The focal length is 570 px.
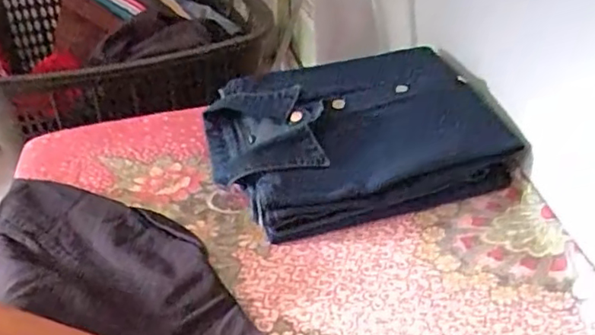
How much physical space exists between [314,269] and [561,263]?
28.6 cm

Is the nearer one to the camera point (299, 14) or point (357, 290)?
point (357, 290)

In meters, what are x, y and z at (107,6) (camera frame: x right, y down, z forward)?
(-0.401, -0.340, 1.214)

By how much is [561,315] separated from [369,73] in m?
0.392

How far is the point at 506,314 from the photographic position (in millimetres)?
619

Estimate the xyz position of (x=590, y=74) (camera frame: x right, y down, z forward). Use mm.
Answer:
(630, -200, 1234)

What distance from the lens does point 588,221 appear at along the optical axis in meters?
1.414

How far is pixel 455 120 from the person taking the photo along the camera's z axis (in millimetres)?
747

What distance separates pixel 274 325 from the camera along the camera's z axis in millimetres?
615

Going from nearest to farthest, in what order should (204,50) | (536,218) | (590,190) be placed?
1. (536,218)
2. (204,50)
3. (590,190)

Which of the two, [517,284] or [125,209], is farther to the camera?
[125,209]

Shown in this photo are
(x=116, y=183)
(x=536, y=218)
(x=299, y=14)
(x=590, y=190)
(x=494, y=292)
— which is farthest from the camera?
(x=299, y=14)

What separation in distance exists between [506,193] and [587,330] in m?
0.198

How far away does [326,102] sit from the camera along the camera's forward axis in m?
0.772

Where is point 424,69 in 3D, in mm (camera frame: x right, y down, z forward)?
(184, -141, 830)

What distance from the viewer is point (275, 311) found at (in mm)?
632

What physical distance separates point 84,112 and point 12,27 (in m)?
0.444

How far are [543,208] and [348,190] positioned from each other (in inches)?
9.45

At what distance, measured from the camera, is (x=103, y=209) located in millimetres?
723

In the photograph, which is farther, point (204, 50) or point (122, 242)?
point (204, 50)

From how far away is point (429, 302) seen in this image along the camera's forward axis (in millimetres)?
637

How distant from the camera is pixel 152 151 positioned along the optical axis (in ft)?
2.765

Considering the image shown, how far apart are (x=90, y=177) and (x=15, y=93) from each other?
0.296 metres
